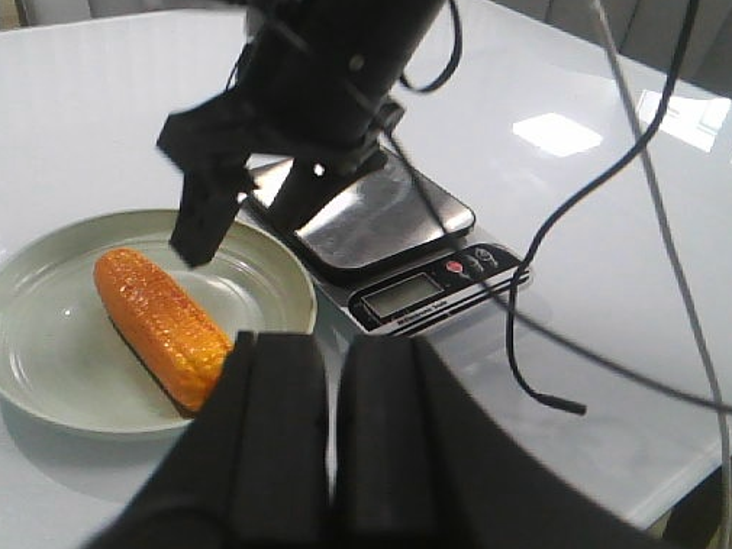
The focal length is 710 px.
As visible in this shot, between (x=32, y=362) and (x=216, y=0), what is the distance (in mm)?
235

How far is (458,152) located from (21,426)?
45.2 cm

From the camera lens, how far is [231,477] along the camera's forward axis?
0.260ft

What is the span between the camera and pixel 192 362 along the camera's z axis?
1.222 ft

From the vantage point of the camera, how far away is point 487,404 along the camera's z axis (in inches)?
17.13

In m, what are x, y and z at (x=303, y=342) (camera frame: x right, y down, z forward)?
(-0.009, 0.010, 0.108)

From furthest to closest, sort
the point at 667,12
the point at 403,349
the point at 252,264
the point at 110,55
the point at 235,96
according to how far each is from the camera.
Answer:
the point at 667,12 > the point at 110,55 > the point at 252,264 > the point at 235,96 > the point at 403,349

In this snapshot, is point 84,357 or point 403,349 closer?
point 403,349

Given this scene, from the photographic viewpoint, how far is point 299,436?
0.087 meters

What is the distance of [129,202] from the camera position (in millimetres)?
555

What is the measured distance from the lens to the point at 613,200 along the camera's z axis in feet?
2.116

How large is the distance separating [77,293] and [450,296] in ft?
0.791

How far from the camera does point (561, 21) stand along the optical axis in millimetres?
1110

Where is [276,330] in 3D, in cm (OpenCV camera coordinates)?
(-5.8, 3.6, 46.1)

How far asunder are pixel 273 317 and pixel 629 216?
34.5cm

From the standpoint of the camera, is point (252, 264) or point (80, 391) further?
point (252, 264)

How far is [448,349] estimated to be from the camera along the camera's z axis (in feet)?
1.543

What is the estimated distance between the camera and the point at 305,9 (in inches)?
11.63

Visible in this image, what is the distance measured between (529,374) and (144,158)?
0.370m

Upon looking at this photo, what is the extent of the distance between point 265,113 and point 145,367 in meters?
0.180

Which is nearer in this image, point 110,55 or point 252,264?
point 252,264

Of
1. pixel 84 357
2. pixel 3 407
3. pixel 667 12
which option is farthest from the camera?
pixel 667 12

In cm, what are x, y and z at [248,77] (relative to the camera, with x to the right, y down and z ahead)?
(-5.3, -8.9, 31.4)
